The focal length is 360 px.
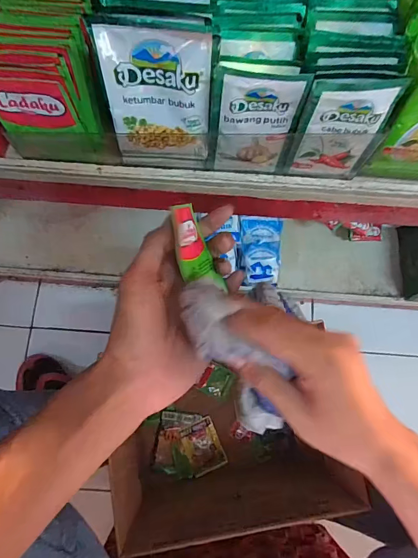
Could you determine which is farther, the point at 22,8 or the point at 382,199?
the point at 382,199

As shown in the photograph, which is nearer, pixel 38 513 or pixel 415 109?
pixel 38 513

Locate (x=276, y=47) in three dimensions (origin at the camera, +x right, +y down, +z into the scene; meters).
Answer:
(0.049, -0.167, 0.263)

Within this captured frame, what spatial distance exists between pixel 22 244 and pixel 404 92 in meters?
0.74

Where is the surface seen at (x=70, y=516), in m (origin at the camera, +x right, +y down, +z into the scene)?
(-0.129, 0.222, 0.339)

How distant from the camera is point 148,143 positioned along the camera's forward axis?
0.30 meters

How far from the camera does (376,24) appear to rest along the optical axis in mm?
260

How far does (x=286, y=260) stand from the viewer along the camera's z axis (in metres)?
0.76

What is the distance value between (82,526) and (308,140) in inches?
15.80

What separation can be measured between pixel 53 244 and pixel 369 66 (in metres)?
0.70

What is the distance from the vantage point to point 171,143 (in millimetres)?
298

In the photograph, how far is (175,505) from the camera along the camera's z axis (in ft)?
2.20

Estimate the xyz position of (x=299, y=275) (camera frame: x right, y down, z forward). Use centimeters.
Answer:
(18.8, -0.8, 75.7)

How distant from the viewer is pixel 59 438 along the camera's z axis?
0.23 m

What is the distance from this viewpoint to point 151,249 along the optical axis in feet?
0.85

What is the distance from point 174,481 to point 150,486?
4.4 cm

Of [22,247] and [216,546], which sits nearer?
[216,546]

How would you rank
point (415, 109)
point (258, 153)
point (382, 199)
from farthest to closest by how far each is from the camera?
1. point (382, 199)
2. point (258, 153)
3. point (415, 109)

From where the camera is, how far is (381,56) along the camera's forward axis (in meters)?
0.25

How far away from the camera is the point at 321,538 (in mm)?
636

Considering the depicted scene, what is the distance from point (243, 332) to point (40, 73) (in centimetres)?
22.5

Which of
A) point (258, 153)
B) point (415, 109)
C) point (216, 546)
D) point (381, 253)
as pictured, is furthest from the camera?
point (381, 253)

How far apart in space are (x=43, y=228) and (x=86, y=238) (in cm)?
8.8
